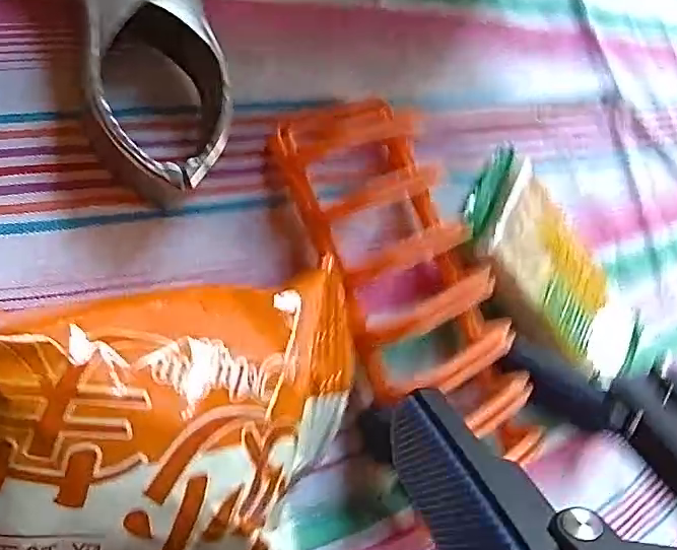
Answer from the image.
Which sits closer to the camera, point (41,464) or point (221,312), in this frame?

Point (41,464).

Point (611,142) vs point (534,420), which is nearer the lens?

Should be point (534,420).

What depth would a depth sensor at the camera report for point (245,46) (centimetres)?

Approximately 18.7 cm.

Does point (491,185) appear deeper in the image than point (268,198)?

yes

